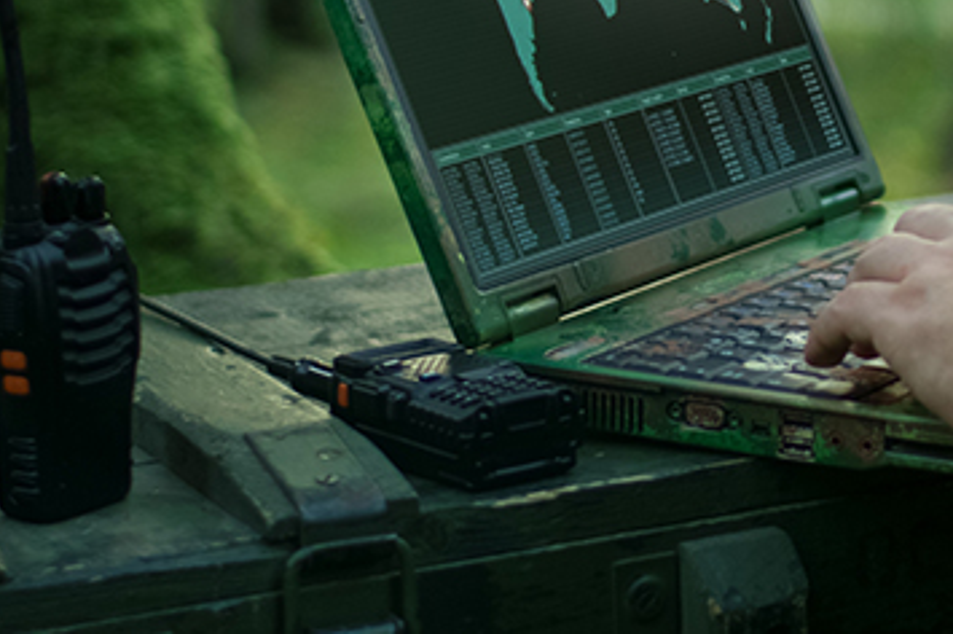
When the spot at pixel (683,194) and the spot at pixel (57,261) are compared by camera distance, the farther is the spot at pixel (683,194).
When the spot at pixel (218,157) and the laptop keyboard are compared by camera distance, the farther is the spot at pixel (218,157).
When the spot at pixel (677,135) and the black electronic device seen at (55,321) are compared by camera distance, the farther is the spot at pixel (677,135).
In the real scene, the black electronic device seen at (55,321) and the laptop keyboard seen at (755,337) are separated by 0.280 metres, point to point.
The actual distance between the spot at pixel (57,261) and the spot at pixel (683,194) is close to 0.318 metres.
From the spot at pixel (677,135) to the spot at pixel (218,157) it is 0.404 metres.
